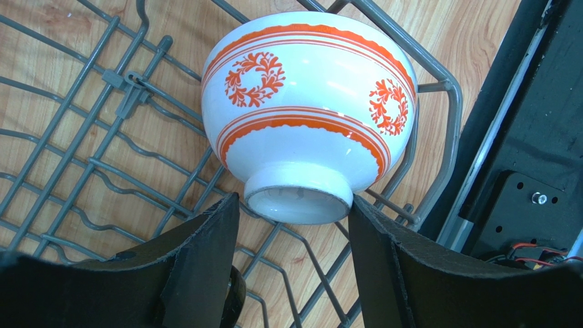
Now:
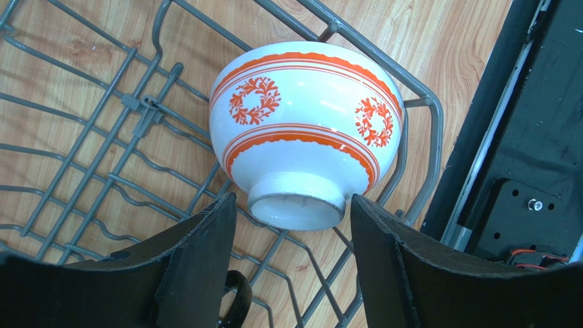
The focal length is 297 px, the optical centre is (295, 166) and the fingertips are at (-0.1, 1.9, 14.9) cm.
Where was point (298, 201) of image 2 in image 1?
[294, 191]
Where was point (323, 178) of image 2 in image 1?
[329, 169]
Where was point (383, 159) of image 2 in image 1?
[395, 149]
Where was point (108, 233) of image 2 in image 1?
[89, 223]
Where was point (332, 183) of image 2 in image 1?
[339, 175]
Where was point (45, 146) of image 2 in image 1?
[15, 126]
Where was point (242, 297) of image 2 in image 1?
[235, 292]
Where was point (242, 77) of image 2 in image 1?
[240, 52]
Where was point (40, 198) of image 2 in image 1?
[11, 183]
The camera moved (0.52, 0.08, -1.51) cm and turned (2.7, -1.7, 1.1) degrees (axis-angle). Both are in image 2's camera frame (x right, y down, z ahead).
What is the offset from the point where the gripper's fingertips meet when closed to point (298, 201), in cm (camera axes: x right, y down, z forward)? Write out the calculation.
Match in image 1: (294, 191)
Lens distortion: small
Without the rotation = (294, 191) rotated by (-2.7, 1.7, -1.1) degrees = (303, 205)
Disparity in x = 303 - 298 = 5 px, too small to triangulate
Estimated depth ~ 14.1 cm
Right of the camera = (x - centre x) * depth / focal length = (298 - 295) * 14.1 / 297 = 0.1 cm
Down from the camera = (y - centre y) * depth / focal length = (201 - 166) * 14.1 / 297 = 1.7 cm
From the fingertips = (right, down, depth) - fingertips = (0.1, 1.7, 14.1) - (-0.1, 1.9, 14.9) = (0.2, -0.2, -0.8) cm
Between the fingers? yes
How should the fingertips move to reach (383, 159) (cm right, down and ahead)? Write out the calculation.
Match in image 1: (395, 149)
Lens distortion: small
Without the rotation = (395, 149) rotated by (-2.7, 1.7, -1.1) degrees = (405, 161)
Disparity in x = 405 - 383 = 22 px
Pixels from centre = 405 - 295 = 110 px
Depth = (focal length * move right - pixels from centre * move ahead) / disparity = (297 * 0.52 - 110 * (-1.51)) / 22 = (154.44 - (-166.1)) / 22 = 320.54 / 22 = 14.6 cm
Right of the camera = (x - centre x) * depth / focal length = (383 - 295) * 14.6 / 297 = 4.3 cm
Down from the camera = (y - centre y) * depth / focal length = (159 - 166) * 14.6 / 297 = -0.3 cm
From the fingertips = (right, down, depth) - fingertips = (4.3, -0.3, 14.6) - (-0.1, 1.9, 14.9) = (4.4, -2.2, -0.3) cm
Between the fingers? maybe
